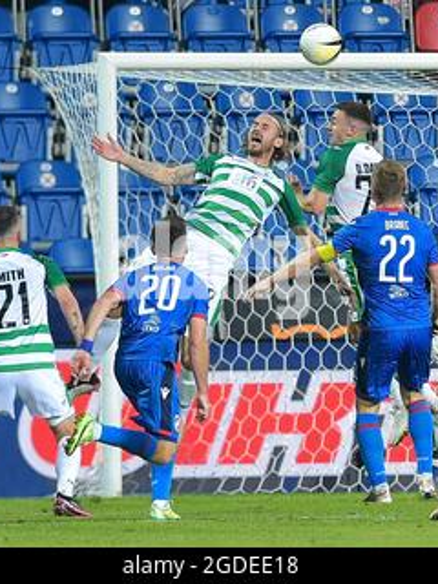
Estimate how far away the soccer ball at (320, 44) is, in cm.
1365.6
